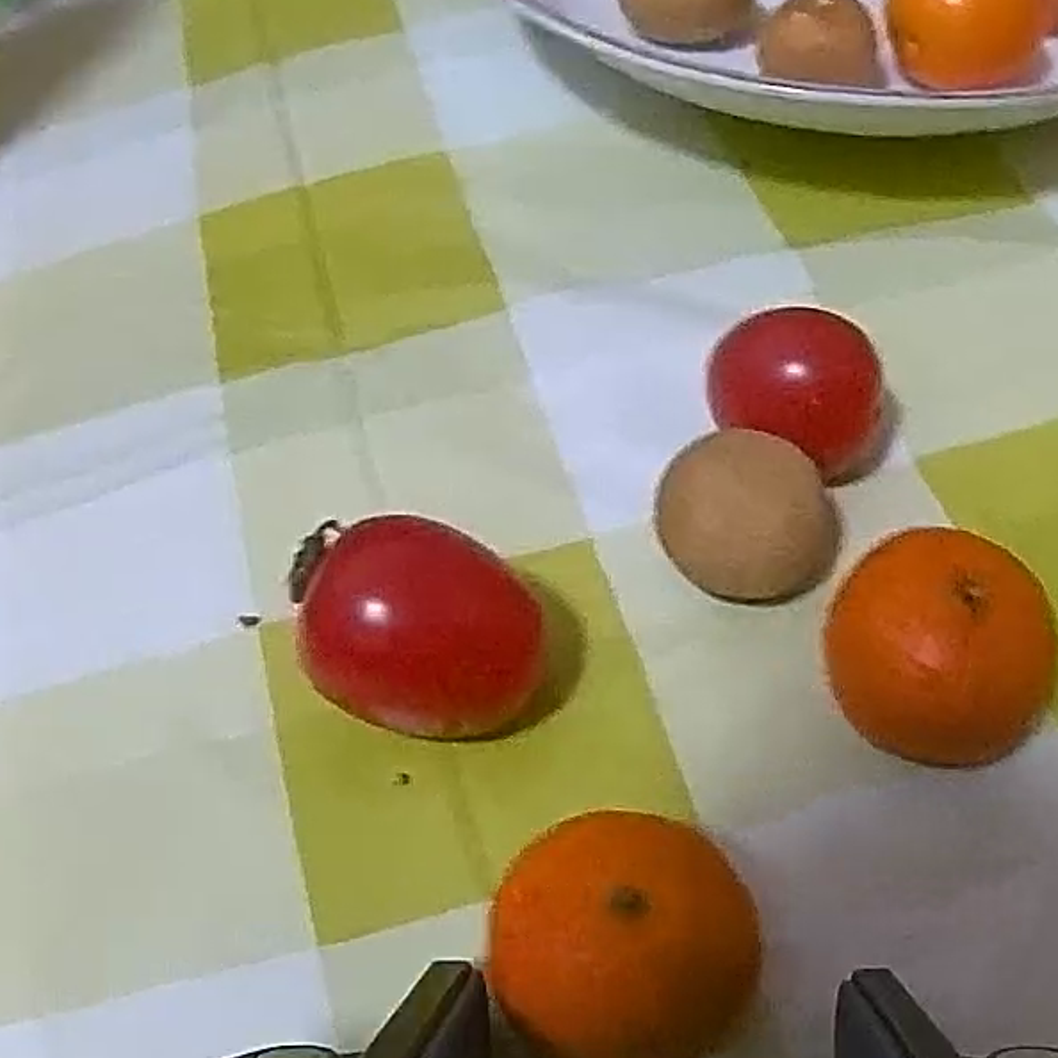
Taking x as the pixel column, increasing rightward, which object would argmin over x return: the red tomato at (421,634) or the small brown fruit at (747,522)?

The red tomato.

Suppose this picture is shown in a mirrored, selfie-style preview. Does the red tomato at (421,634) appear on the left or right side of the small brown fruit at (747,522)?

Right.

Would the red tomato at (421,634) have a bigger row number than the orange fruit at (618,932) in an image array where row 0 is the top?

No.

